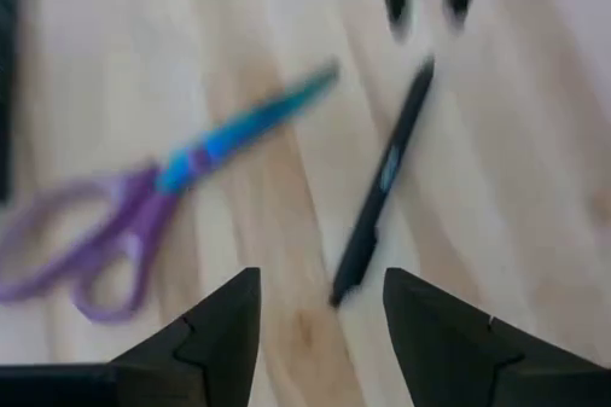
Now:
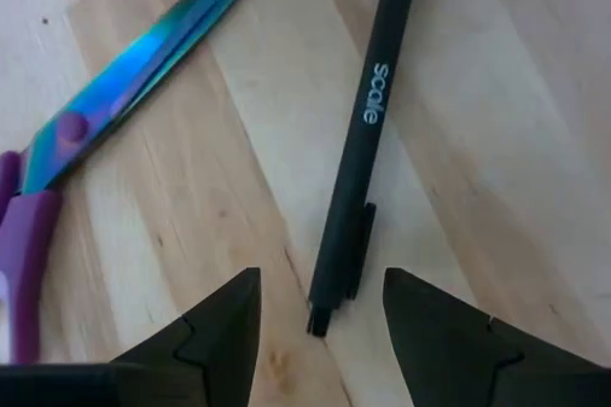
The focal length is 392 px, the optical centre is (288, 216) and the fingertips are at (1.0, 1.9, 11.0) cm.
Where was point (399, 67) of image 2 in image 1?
[405, 156]
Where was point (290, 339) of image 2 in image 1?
[314, 308]
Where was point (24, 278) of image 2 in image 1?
[146, 246]
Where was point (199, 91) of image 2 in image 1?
[281, 147]
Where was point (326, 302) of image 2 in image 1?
[340, 286]
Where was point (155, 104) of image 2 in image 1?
[252, 152]
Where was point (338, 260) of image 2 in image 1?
[354, 259]
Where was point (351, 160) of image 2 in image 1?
[368, 209]
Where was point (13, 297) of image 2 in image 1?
[138, 257]
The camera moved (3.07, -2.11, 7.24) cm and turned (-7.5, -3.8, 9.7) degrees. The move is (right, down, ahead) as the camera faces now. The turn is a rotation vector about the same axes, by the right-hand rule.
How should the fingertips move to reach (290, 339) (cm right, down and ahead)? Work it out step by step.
Match in image 1: (314, 308)
Lens distortion: small
With the camera's turn undone = (314, 308) rotated by (7.5, 3.8, -9.7) degrees = (350, 248)
Parallax in y = 248 - 339 = -91 px
Pixels from centre = 248 - 216 = 32 px
Depth = (focal length * move down - pixels from centre * move ahead) / parallax = (392 * (-2.11) - 32 * 7.24) / (-91) = (-827.12 - 231.68) / (-91) = -1058.8 / (-91) = 11.6 cm
Right of the camera = (x - centre x) * depth / focal length = (290 - 288) * 11.6 / 392 = 0.1 cm
Down from the camera = (y - centre y) * depth / focal length = (339 - 216) * 11.6 / 392 = 3.6 cm
From the fingertips = (right, down, depth) - fingertips = (0.1, 3.6, 11.6) - (1.0, 1.9, 11.0) = (-0.9, 1.7, 0.6) cm
Between the fingers? no
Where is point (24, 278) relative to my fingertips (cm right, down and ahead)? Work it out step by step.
Match in image 1: (146, 246)
Lens distortion: small
With the camera's turn undone = (146, 246) rotated by (7.5, 3.8, -9.7) degrees = (178, 215)
Parallax in x = 178 - 24 = 154 px
Pixels from centre = 178 - 288 = -110 px
Depth = (focal length * move right - pixels from centre * move ahead) / parallax = (392 * 3.07 - (-110) * 7.24) / 154 = (1203.44 - (-796.4)) / 154 = 1999.84 / 154 = 13.0 cm
Right of the camera = (x - centre x) * depth / focal length = (24 - 288) * 13.0 / 392 = -8.8 cm
Down from the camera = (y - centre y) * depth / focal length = (278 - 216) * 13.0 / 392 = 2.1 cm
From the fingertips = (right, down, depth) - fingertips = (-8.8, 2.1, 13.0) - (1.0, 1.9, 11.0) = (-9.8, 0.2, 2.0) cm
Between the fingers? no
